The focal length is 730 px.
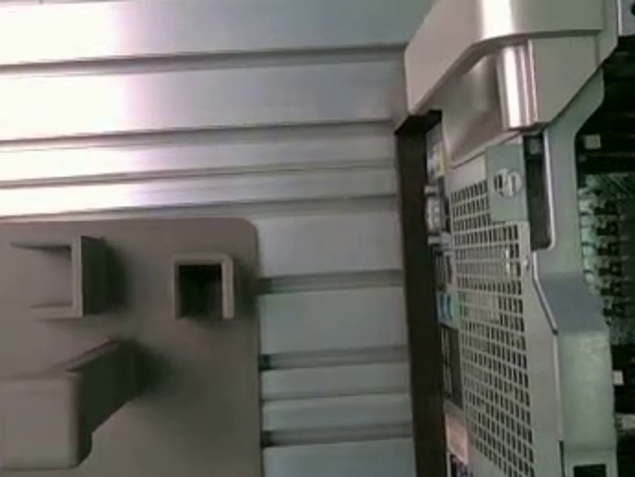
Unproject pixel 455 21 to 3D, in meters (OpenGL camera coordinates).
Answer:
(0.046, 0.073, -0.246)

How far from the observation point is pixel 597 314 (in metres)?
0.22

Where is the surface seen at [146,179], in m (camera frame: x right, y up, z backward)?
(-0.090, 0.031, -0.380)

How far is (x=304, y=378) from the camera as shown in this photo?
14.98 inches

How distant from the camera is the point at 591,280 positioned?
1.213 ft

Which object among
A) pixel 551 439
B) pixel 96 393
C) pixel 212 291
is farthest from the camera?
pixel 212 291

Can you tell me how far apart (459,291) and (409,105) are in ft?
0.28

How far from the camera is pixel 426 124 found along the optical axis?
1.150 ft

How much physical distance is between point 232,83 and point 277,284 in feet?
0.35

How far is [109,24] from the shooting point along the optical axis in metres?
0.38

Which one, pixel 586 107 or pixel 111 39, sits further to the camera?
pixel 111 39

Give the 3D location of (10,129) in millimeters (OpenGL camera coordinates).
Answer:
(-161, 57, -376)

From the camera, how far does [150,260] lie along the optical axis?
14.68 inches

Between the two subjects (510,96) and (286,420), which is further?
(286,420)

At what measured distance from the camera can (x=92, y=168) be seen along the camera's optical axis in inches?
14.89

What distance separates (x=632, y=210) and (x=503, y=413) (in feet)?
0.50

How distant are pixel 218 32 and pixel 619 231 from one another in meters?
0.23

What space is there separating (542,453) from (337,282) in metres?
0.17

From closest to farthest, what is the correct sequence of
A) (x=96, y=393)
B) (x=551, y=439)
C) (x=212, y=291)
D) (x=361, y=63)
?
(x=551, y=439) → (x=96, y=393) → (x=212, y=291) → (x=361, y=63)

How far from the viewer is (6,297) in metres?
0.37

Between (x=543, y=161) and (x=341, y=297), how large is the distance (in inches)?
6.64

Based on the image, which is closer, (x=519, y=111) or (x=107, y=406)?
(x=519, y=111)

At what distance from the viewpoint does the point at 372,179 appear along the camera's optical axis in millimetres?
386
